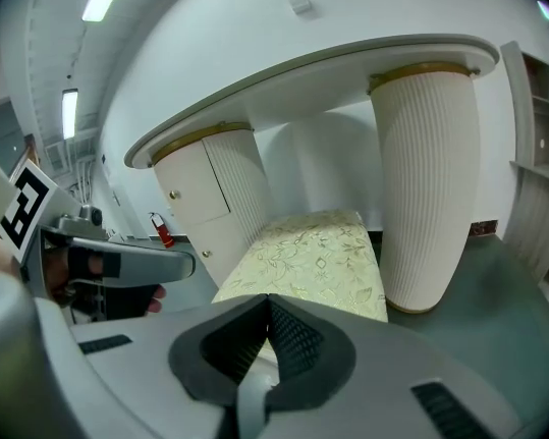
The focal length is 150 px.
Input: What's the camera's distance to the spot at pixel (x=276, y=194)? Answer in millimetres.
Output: about 887 mm
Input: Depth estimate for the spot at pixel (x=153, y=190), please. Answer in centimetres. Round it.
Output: about 148 cm
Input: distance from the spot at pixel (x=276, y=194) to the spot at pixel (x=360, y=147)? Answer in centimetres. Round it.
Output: about 50 cm
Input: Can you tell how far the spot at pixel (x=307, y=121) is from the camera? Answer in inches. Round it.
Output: about 25 in
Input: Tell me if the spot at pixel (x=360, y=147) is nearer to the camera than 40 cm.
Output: no
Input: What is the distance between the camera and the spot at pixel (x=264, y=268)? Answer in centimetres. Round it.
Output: about 25 cm
